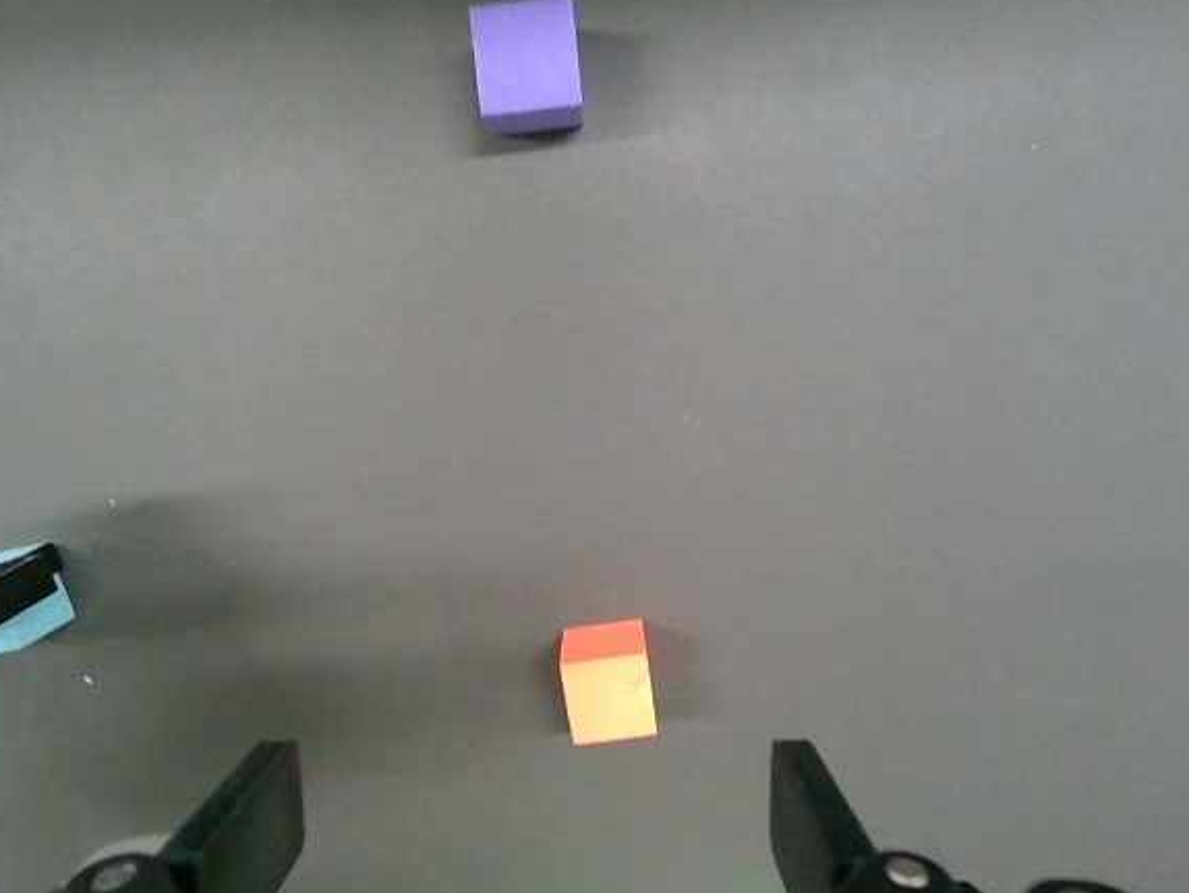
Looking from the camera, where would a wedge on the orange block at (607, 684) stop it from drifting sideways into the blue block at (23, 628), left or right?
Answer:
Left
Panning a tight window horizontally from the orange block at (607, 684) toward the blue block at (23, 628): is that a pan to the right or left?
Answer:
Left
